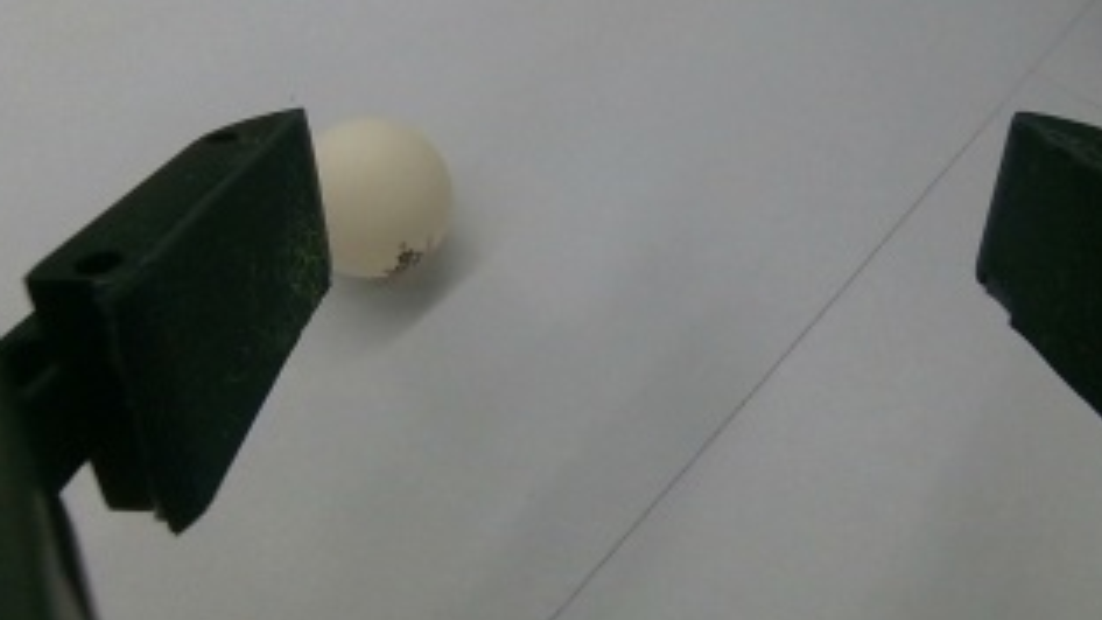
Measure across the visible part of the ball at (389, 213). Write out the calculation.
True span ≈ 3.7 cm
Endpoints: (374, 121), (400, 273)
Span in pixels = √((400 − 374)² + (273 − 121)²) = 154 px
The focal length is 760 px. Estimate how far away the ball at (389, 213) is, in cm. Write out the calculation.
Distance = focal length × true span / span in pixels = 760 × 3.7 / 154 = 18.3 cm
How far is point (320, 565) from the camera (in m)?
0.156
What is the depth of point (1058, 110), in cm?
24.6
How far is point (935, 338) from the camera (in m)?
0.195
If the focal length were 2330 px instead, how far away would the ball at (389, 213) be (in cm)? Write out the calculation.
Distance = focal length × true span / span in pixels = 2330 × 3.7 / 154 = 56.0 cm
